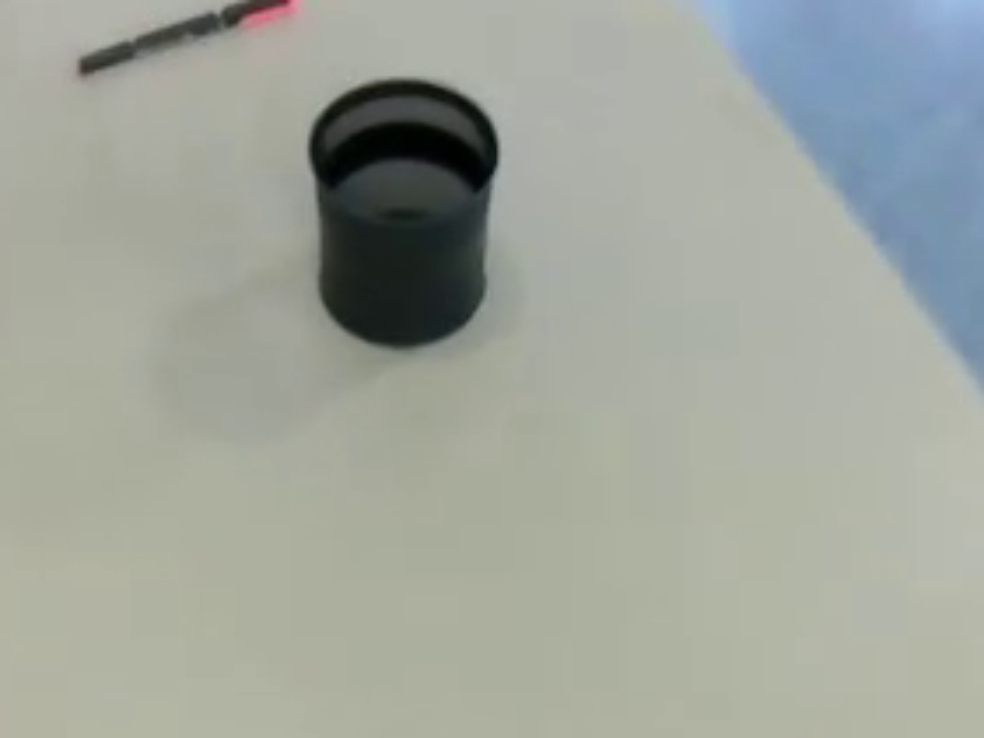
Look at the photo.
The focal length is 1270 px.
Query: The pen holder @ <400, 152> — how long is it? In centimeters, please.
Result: 12.3 centimeters
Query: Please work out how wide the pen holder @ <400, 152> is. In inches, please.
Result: 2.8 inches
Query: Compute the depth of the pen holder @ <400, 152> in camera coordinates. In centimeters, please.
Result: 56.4 centimeters
